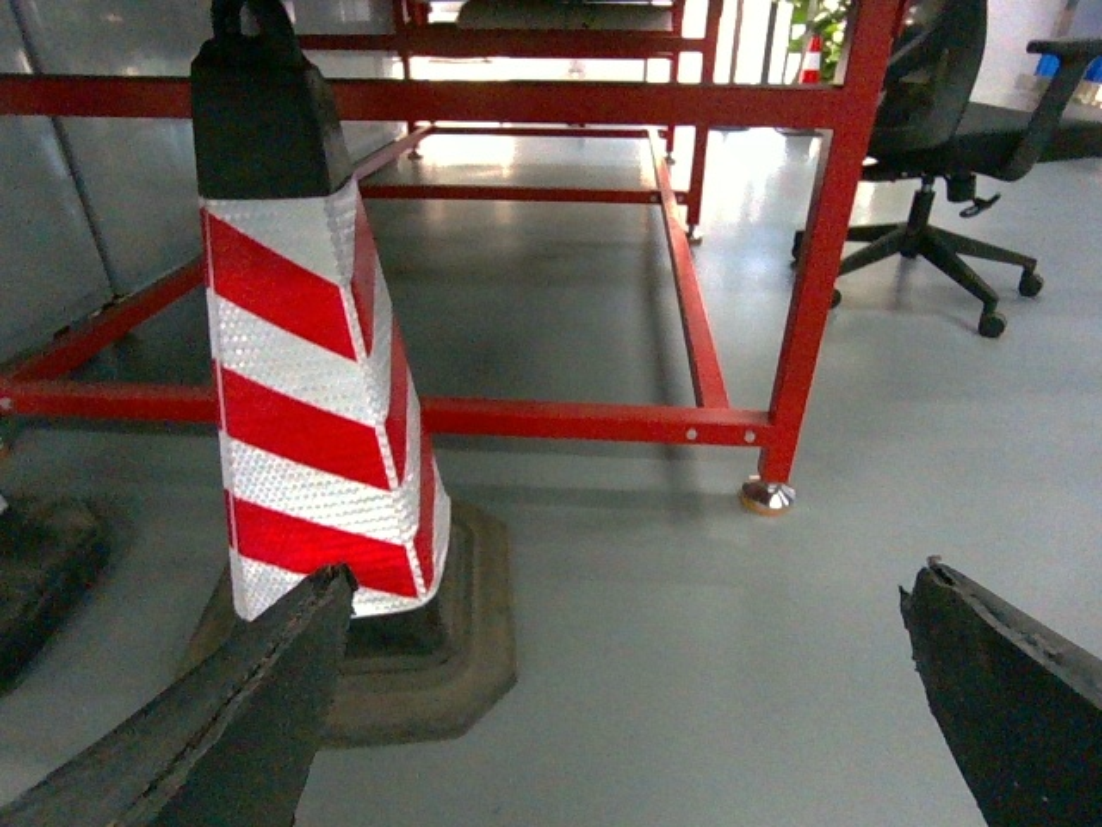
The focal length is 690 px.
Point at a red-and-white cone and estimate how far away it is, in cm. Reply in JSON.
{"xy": [331, 474], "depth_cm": 64.9}
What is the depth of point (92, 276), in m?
1.429
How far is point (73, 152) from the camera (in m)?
1.372
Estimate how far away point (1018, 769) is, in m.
0.078
